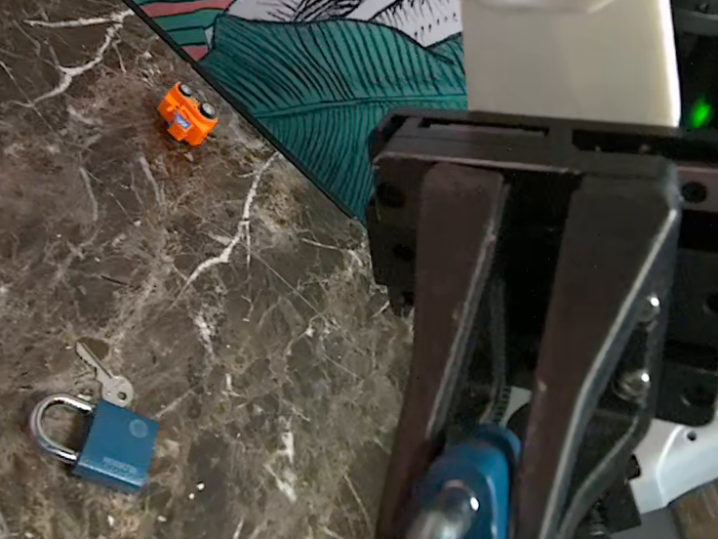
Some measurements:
If the orange toy and the blue metal padlock were lined up directly in front of the lens without changing how far each is from it, which would be at least partly hidden, the orange toy or the blue metal padlock? -> The orange toy.
Would a depth camera at this viewpoint give the blue metal padlock a lesser depth reading than the orange toy? -> Yes.
With image rows numbered from the top starting at zero, is the row number of the blue metal padlock smaller than that of the orange toy? -> No.
